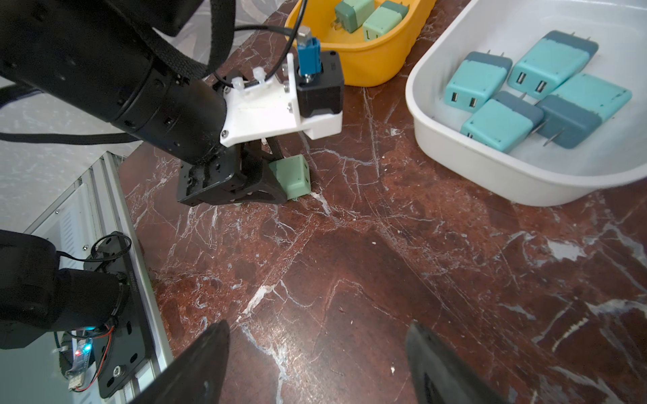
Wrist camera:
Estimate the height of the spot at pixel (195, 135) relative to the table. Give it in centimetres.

13.4

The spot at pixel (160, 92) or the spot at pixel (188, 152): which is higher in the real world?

spot at pixel (160, 92)

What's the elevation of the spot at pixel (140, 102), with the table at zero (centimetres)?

16.8

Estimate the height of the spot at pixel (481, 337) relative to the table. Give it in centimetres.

0.0

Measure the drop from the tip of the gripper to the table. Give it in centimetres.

12.4

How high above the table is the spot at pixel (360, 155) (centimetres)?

0.0

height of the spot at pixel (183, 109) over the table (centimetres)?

15.0

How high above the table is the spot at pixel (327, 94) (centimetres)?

11.8

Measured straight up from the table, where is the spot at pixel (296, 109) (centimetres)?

11.8

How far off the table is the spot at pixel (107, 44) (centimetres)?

19.1

